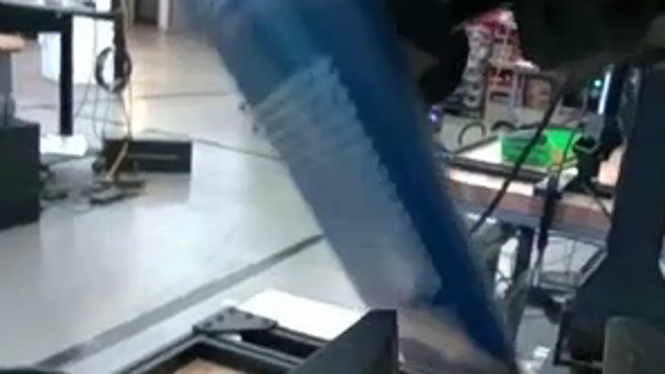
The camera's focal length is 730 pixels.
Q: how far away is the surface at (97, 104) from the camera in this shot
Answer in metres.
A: That's 5.41 meters.
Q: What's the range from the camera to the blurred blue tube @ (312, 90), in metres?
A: Estimated at 0.09 meters.
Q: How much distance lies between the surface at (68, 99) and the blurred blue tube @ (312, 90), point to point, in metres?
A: Somewhere around 5.11 meters.
